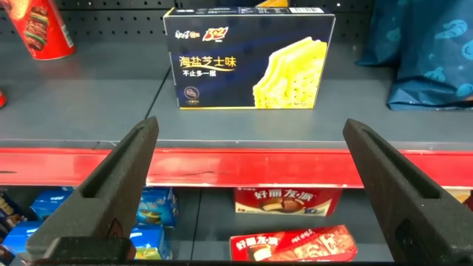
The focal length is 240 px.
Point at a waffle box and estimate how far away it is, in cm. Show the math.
Location: (248, 51)
Endpoints: (170, 58), (325, 58)
Span in pixels = 325 − 170 = 155 px
Real span ≈ 20.4 cm
Depth = focal length × real span ÷ span in pixels = 240 × 20.4 ÷ 155 = 31.6 cm
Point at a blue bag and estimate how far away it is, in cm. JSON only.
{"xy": [432, 86], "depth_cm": 34.0}
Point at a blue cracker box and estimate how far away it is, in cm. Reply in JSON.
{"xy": [148, 239], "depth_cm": 58.4}
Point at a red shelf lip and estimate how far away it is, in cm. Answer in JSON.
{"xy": [33, 166], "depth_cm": 30.6}
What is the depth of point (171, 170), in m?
0.310
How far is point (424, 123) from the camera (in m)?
0.328
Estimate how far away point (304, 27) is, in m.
0.294
